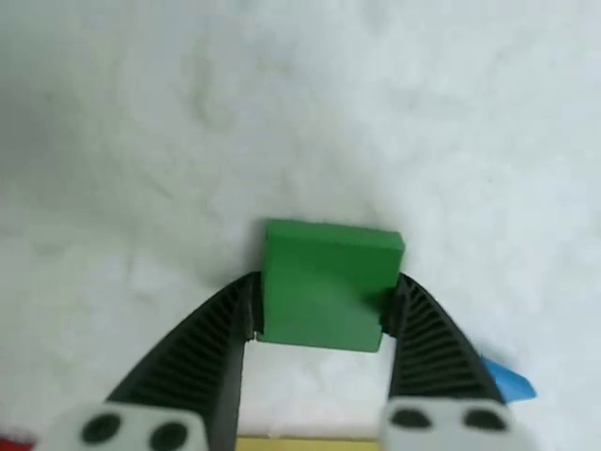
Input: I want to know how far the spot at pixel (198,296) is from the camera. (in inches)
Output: 4.7 in.
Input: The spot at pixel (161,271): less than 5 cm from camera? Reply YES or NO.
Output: NO.
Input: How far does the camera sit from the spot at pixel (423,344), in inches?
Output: 3.7 in.
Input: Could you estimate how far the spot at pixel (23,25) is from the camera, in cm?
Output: 9.1 cm.
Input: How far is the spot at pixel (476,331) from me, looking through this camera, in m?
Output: 0.121 m.
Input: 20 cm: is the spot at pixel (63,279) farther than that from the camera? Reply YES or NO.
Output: NO.
